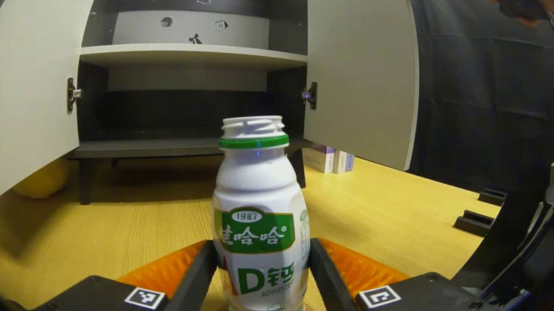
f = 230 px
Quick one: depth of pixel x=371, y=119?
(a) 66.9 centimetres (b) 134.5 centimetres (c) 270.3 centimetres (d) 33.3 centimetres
(d) 33.3 centimetres
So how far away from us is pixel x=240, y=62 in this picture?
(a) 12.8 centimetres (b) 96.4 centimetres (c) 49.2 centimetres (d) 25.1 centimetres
(c) 49.2 centimetres
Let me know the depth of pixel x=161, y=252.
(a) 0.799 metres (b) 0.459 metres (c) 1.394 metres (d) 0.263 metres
(d) 0.263 metres
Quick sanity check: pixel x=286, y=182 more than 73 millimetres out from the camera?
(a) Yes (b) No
(a) Yes
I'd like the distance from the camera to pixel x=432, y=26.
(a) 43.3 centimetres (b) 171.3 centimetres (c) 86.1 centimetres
(c) 86.1 centimetres
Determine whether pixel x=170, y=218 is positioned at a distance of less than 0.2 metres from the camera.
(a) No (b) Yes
(a) No
